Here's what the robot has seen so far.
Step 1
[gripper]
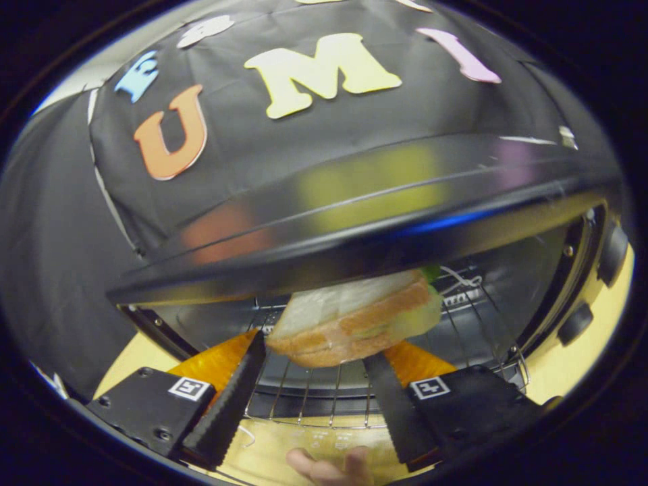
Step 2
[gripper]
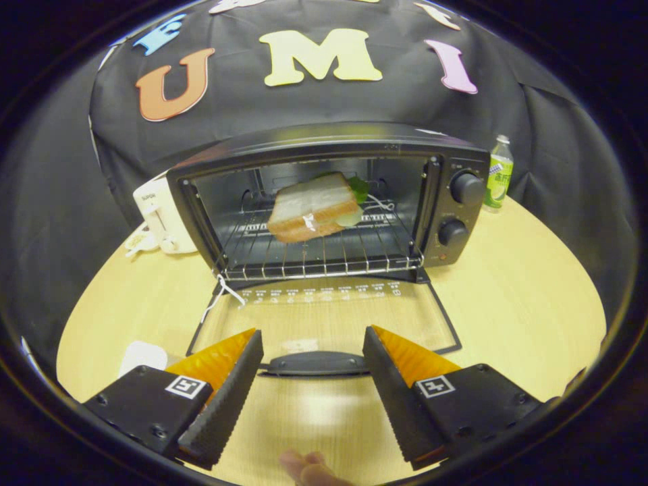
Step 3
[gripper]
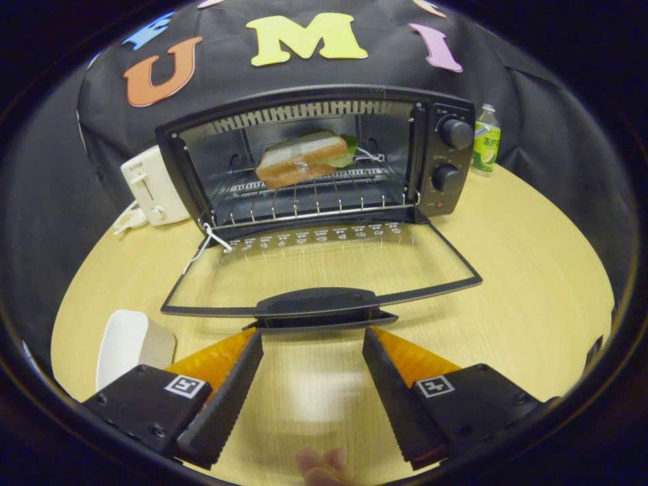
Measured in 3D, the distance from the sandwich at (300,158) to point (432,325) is 9 inches.
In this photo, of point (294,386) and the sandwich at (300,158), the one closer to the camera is point (294,386).
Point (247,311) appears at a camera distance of 6 inches.
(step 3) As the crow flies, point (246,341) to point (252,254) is 6 inches.
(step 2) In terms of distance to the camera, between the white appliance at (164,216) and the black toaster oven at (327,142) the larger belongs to the white appliance.
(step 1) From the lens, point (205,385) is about 2 inches away.
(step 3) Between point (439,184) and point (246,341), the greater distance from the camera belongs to point (439,184).
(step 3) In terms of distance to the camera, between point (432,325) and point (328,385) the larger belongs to point (432,325).
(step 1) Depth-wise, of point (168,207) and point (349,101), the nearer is point (349,101).
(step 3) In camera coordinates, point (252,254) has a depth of 10 inches.
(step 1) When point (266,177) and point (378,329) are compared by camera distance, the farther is point (266,177).
